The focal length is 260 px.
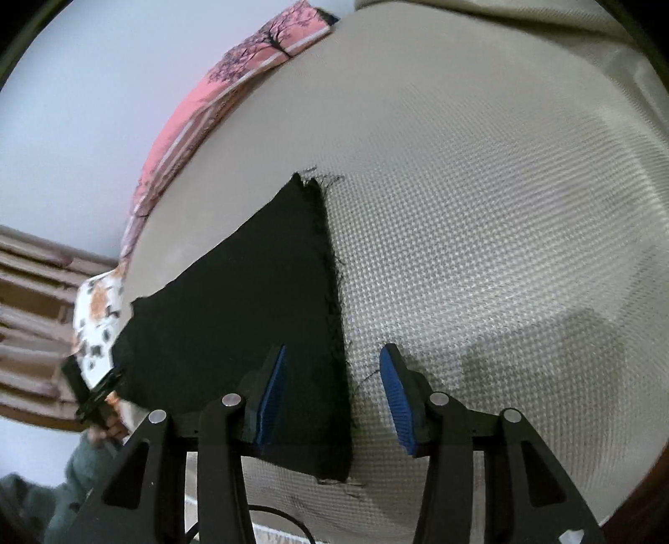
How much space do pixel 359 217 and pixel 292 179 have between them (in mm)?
78

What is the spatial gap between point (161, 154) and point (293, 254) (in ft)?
1.669

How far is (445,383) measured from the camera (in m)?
0.104

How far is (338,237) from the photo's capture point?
6.19 inches

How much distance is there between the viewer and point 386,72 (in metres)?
0.166

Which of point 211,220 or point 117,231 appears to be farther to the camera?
point 117,231

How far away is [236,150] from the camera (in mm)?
299

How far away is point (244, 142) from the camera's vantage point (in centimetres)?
28.8

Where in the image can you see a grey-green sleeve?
[71,481]

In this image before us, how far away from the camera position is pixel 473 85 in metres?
0.116

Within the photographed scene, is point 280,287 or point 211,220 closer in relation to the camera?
point 280,287

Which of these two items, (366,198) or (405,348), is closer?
(405,348)

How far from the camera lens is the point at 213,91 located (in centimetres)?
32.6

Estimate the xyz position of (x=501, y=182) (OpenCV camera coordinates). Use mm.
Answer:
(85, -53, 102)

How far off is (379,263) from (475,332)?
0.203 feet

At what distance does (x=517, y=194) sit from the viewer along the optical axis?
3.81 inches

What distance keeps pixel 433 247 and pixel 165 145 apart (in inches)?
22.50

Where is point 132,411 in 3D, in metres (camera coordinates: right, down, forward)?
(-0.442, 0.273, 0.394)
